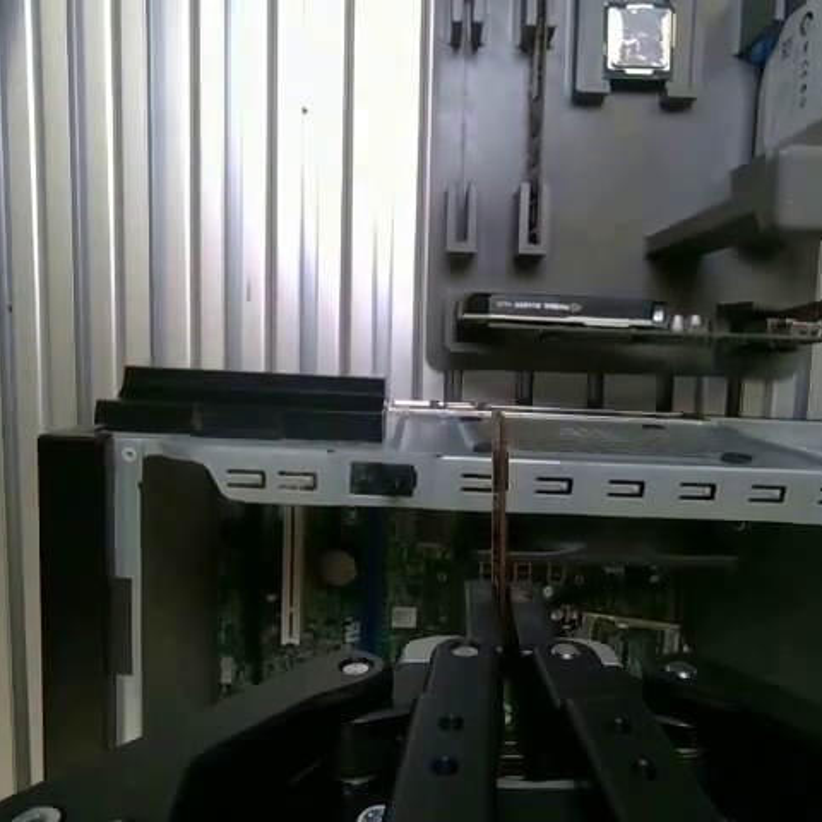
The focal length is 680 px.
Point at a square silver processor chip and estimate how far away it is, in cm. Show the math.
Position in the image: (639, 26)
Endpoints: (607, 40), (672, 40)
Size in pixels = 672 − 607 = 65 px
Actual size ≈ 3.3 cm
Depth = focal length × actual size ÷ size in pixels = 680 × 3.3 ÷ 65 = 34.5 cm
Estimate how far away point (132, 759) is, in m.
0.084
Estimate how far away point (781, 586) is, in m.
0.273
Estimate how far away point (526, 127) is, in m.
0.346
